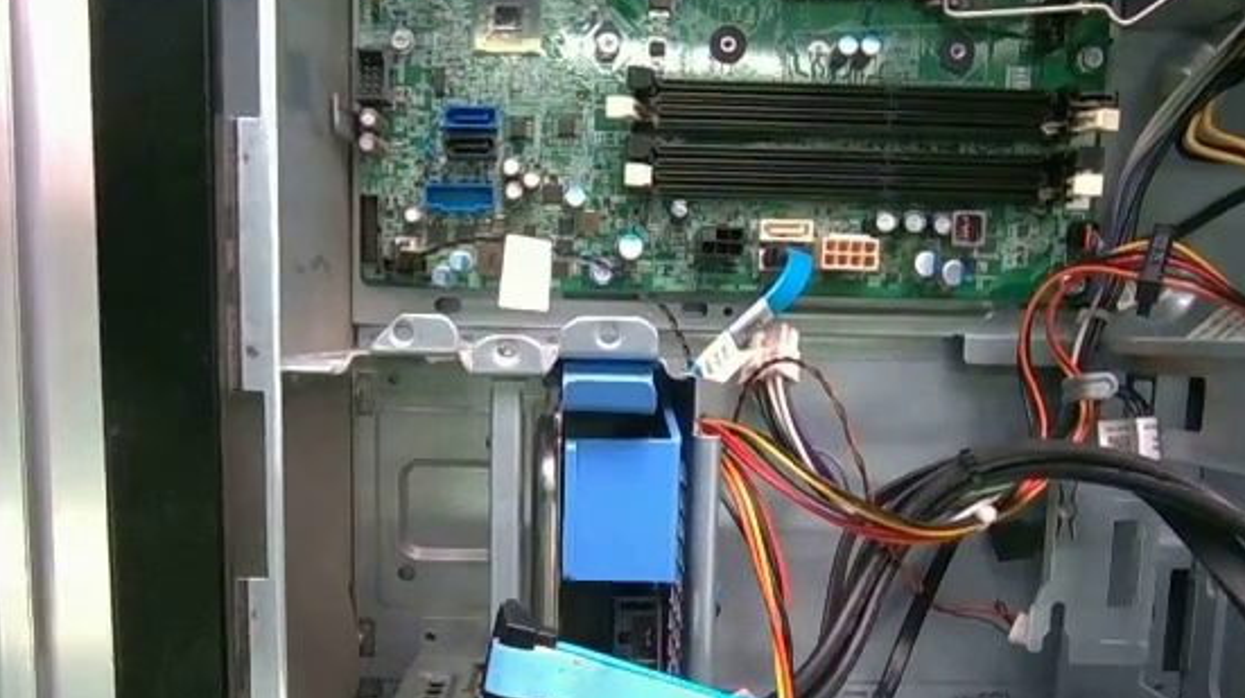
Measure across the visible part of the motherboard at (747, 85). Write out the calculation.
Physical size ≈ 24.8 cm
Endpoints: (356, 79), (1101, 91)
Size in the image = √((1101 − 356)² + (91 − 79)²) = 745 px
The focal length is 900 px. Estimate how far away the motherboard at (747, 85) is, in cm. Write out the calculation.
Distance = focal length × physical size / size in the image = 900 × 24.8 / 745 = 30.0 cm
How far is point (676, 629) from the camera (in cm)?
17.7
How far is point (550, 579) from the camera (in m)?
0.17
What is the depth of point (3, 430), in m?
0.33
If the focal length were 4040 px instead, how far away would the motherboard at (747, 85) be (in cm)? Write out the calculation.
Distance = focal length × physical size / size in the image = 4040 × 24.8 / 745 = 134.5 cm
